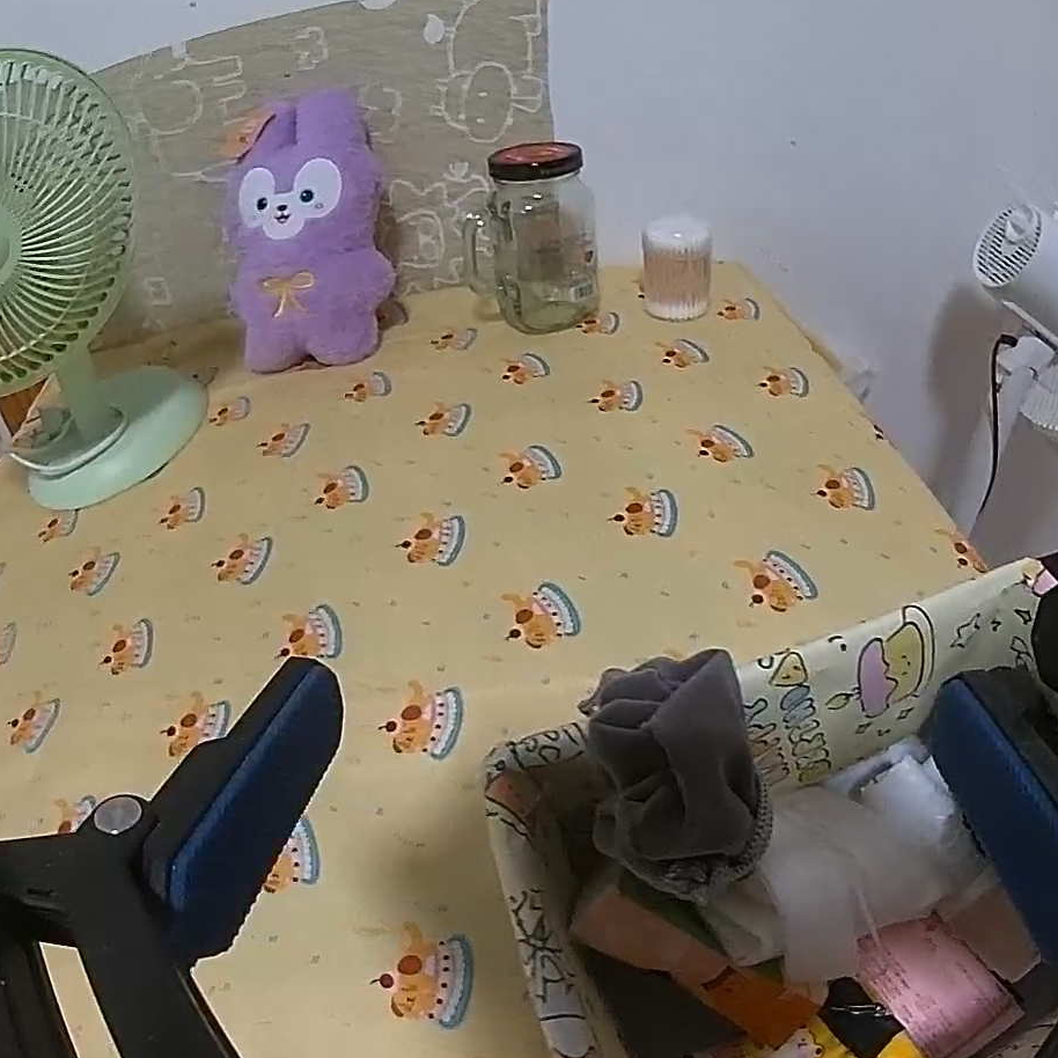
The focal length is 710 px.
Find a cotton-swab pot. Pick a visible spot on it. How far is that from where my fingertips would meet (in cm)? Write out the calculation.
Where the fingertips would meet: pixel (630, 647), depth ~ 13.1 cm
Cotton-swab pot: pixel (677, 267), depth ~ 54.3 cm
Forward = object depth - fingertip depth = 54.3 - 13.1 = 41.2 cm
Right of the fingertips ~ 3.6 cm
Down from the fingertips ~ -18.6 cm
Distance = sqrt(forward**2 + right**2 + down**2) = sqrt(41.2**2 + 3.6**2 + (-18.6)**2) = 45.3 cm
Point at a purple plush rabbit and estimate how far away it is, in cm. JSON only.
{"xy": [307, 239], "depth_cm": 47.7}
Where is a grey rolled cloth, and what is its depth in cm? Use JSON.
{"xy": [677, 771], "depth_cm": 13.6}
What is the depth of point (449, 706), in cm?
29.2
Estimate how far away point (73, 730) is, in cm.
26.2
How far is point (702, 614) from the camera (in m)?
0.330
